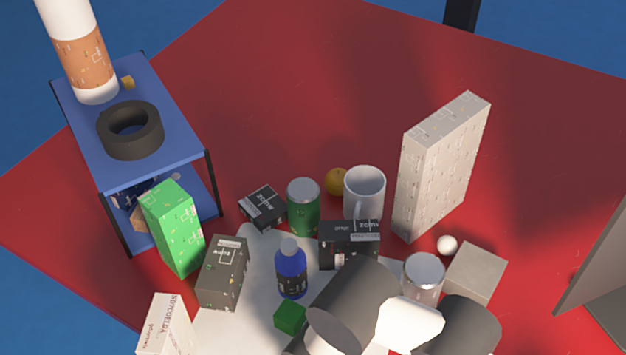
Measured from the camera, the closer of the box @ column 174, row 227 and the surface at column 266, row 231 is the box @ column 174, row 227.
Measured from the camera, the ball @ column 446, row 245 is 108.4 cm away.
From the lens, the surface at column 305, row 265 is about 99.4 cm away.
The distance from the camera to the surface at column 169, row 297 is 86.7 cm.
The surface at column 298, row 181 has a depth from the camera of 108.5 cm.
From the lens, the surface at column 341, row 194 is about 119.6 cm away.
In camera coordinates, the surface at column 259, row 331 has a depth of 101.1 cm.
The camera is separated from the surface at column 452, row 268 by 103.6 cm.
